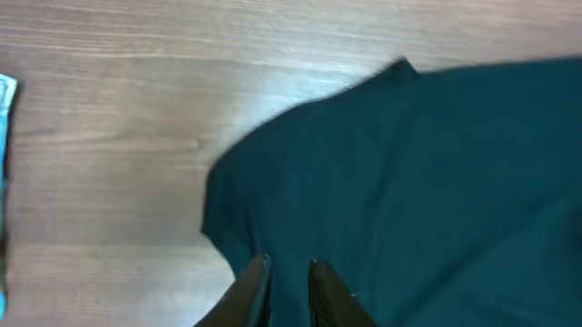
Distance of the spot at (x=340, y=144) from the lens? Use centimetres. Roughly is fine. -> 35 cm from the camera.
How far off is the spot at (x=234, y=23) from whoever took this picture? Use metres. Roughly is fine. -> Somewhere near 0.33 m.
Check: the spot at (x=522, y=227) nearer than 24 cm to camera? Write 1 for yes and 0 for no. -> 0
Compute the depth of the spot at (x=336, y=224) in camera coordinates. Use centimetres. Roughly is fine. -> That's 36 cm.
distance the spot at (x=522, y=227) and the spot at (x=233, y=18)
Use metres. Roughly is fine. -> Around 0.46 m, point to point.
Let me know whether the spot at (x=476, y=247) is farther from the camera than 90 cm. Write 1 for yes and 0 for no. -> 0
